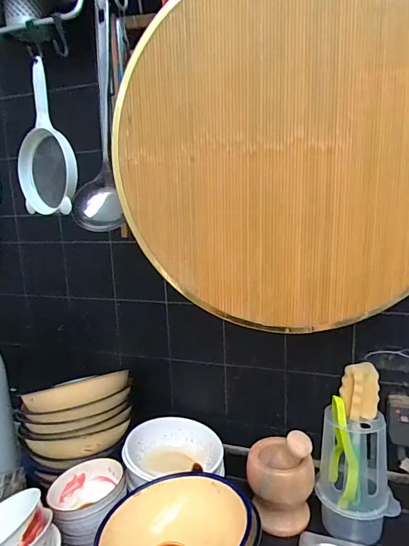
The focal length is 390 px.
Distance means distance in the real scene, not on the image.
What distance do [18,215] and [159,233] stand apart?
1.447 ft

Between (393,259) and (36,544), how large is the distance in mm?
542

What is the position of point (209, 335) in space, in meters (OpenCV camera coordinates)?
(0.009, 0.116, 0.716)

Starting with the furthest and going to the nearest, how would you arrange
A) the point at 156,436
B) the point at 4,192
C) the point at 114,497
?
the point at 4,192
the point at 156,436
the point at 114,497

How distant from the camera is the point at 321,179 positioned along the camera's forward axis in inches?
19.06

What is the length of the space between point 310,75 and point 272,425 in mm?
561

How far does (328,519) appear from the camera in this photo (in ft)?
2.026

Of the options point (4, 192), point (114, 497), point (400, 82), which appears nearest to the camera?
point (400, 82)

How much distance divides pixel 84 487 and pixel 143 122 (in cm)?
56.0

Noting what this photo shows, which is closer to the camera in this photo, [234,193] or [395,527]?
[234,193]

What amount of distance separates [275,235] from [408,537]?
49.9 cm

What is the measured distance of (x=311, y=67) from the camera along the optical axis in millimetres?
462

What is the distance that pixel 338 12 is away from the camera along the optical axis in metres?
0.452

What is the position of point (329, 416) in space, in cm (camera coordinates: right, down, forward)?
(19.5, 22.3, 60.6)

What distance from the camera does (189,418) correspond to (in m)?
0.750

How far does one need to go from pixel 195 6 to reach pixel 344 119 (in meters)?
0.224

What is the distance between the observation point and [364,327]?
0.633m

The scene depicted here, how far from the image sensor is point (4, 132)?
0.772 metres

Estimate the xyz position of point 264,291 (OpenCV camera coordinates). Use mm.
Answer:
(80, 24, 517)

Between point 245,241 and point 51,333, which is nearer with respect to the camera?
point 245,241

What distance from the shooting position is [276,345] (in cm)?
68.5

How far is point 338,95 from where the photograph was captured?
1.525 ft

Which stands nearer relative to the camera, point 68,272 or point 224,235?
point 224,235
